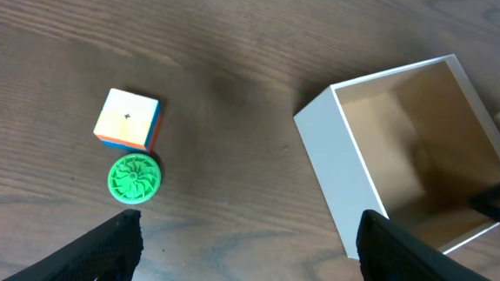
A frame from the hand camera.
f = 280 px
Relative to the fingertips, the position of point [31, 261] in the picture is lower.
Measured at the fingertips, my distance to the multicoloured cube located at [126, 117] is 22.3cm.
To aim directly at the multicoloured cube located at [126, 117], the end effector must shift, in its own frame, down.
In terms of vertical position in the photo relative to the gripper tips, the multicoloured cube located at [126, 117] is further up.
